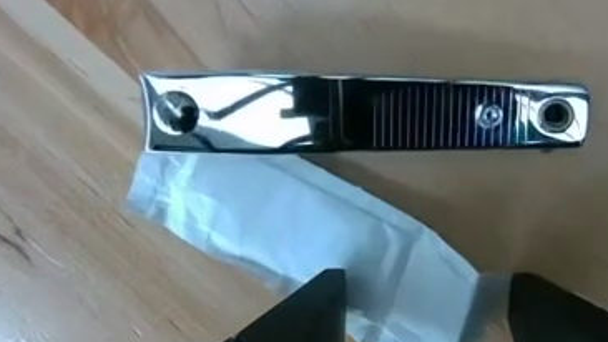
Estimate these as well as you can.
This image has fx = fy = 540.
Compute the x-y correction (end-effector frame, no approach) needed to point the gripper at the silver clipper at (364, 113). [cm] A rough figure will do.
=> left by 1, then up by 4
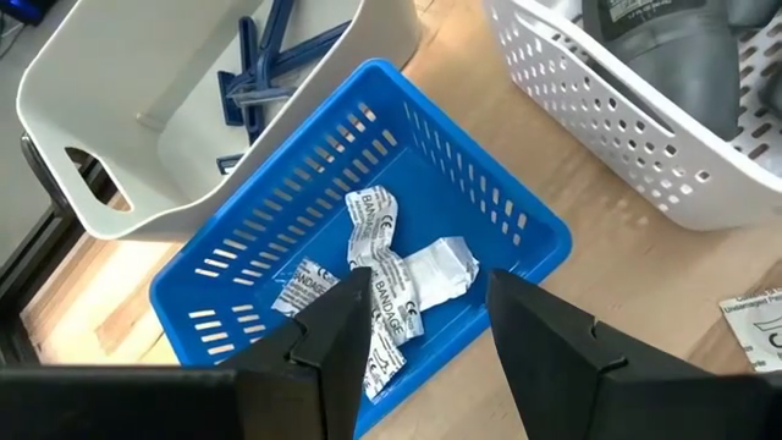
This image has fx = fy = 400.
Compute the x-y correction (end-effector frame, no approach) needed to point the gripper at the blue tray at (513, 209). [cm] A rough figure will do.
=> right by 3, then up by 1
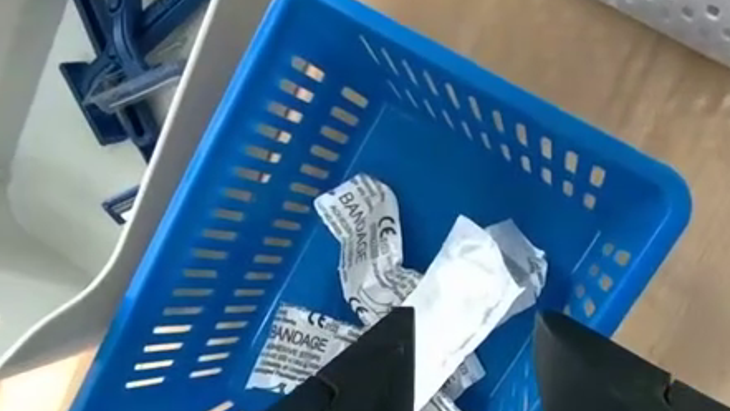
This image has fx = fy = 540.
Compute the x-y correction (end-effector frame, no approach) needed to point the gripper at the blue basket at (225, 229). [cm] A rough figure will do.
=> left by 7, then up by 0
